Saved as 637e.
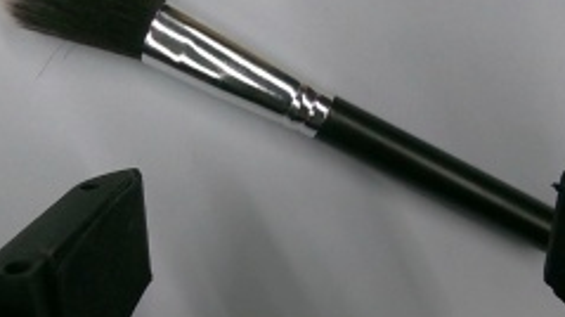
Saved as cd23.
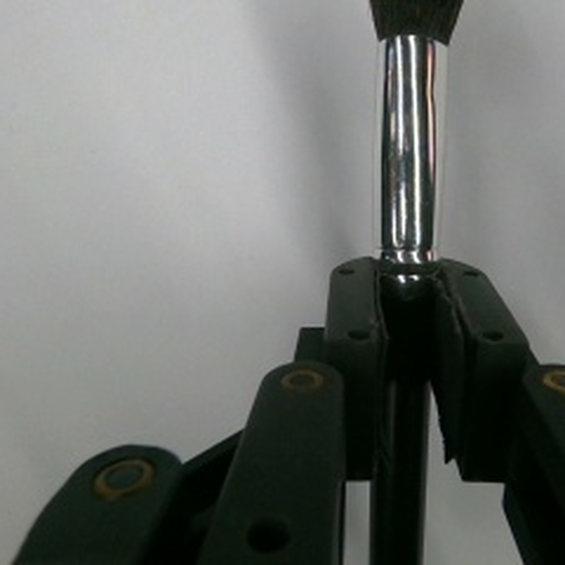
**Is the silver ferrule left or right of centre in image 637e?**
left

